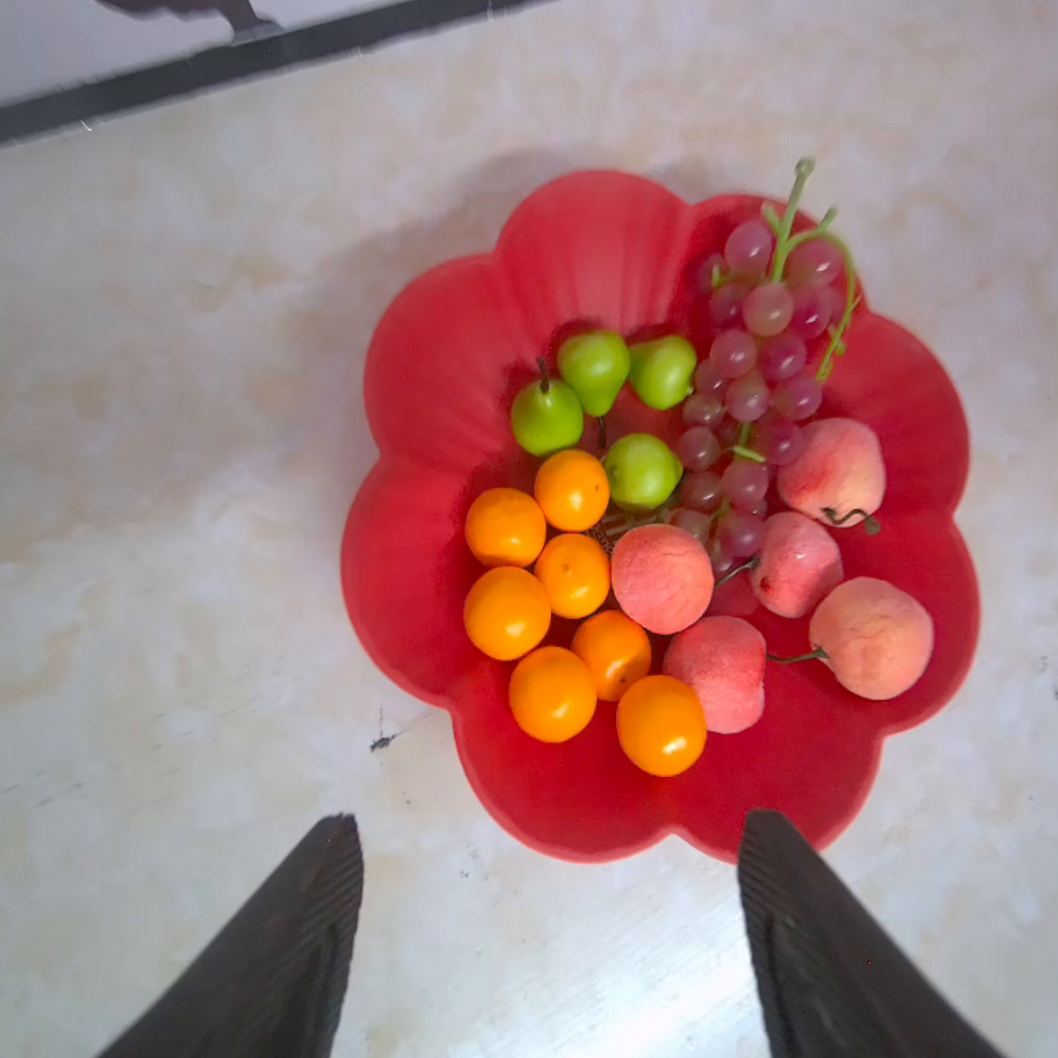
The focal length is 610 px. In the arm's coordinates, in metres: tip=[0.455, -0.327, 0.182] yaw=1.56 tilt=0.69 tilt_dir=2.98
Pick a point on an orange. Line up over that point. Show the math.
Orange: pixel (609, 641)
Going straight down, the gripper lands at: (493, 739)
Error right in the picture ≈ 0.046 m
Error up in the picture ≈ 0.032 m
Picture right, in the arm's axes = (cos(yaw), sin(yaw)) = (cos(1.56), sin(1.56)) = (0.011, 1.000)
Picture up, in the arm's axes = (-sin(yaw), cos(yaw)) = (-1.000, 0.011)
Move = error right · picture right + error up · picture up = 0.046 · (0.011, 1.000) + 0.032 · (-1.000, 0.011) = (-0.031, 0.046) m
New position = tip + move = (0.455, -0.327) + (-0.031, 0.046) = (0.424, -0.281) m
Length of the move = √((-0.031)² + 0.046²) = 0.055 m
Lined up already (within 0.02 m)? 0.055 ≥ 0.02, so no
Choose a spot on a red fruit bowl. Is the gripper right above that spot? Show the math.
Red fruit bowl: pixel (603, 243)
Going straight down, the gripper lands at: (493, 739)
Error right in the picture ≈ 0.045 m
Error up in the picture ≈ 0.188 m
Picture right, in the arm's axes = (cos(yaw), sin(yaw)) = (cos(1.56), sin(1.56)) = (0.011, 1.000)
Picture up, in the arm's axes = (-sin(yaw), cos(yaw)) = (-1.000, 0.011)
Move = error right · picture right + error up · picture up = 0.045 · (0.011, 1.000) + 0.188 · (-1.000, 0.011) = (-0.188, 0.047) m
New position = tip + move = (0.455, -0.327) + (-0.188, 0.047) = (0.267, -0.280) m
Length of the move = √((-0.188)² + 0.047²) = 0.194 m
Lined up (within 0.02 m)? 0.194 ≥ 0.02, so no
